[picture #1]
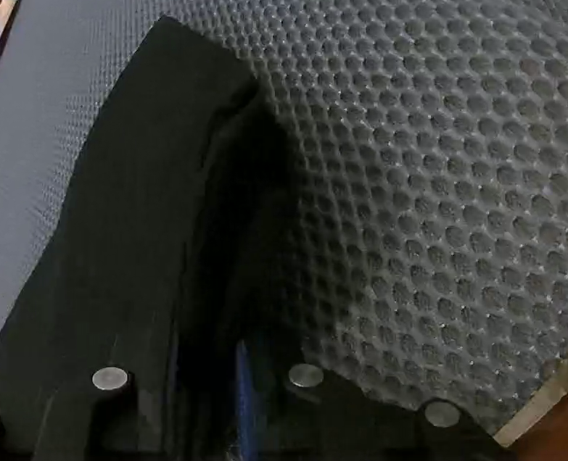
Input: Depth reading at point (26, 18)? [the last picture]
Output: 38.7 cm
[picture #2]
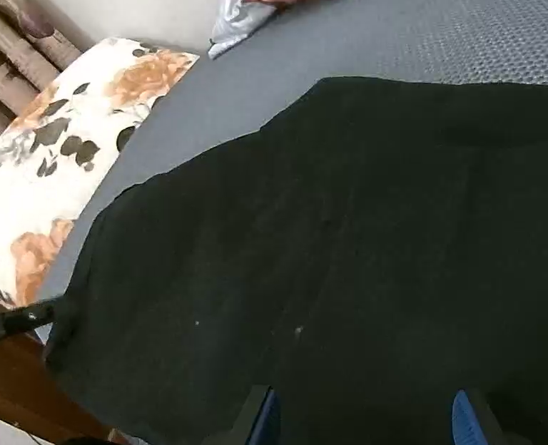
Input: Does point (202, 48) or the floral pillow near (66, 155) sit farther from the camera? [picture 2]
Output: point (202, 48)
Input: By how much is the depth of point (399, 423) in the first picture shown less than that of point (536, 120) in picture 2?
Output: 9.0 cm
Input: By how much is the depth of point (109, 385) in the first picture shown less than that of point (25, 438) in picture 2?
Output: 96.2 cm
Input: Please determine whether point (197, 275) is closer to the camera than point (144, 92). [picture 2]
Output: yes
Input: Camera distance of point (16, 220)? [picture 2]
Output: 68.5 cm
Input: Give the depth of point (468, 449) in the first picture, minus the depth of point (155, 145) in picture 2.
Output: -52.6 cm
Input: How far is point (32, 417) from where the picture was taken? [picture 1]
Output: 7.0 cm
